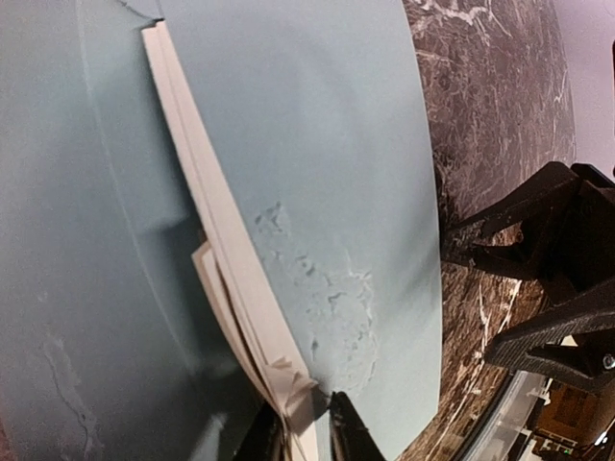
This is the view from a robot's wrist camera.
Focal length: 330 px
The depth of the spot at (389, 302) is 4.6 inches.
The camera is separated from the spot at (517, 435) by 21.7 inches.
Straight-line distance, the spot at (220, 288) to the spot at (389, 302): 2.7 inches.
